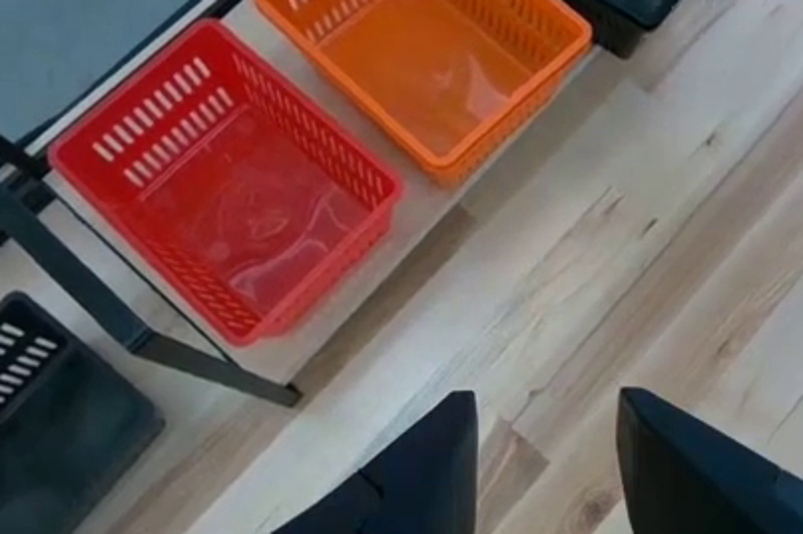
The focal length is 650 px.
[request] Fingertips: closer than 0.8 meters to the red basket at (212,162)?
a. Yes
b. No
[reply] a.
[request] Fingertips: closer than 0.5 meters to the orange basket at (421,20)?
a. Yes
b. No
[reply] a.
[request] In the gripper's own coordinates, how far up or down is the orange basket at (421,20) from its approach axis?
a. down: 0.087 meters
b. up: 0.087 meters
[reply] b.
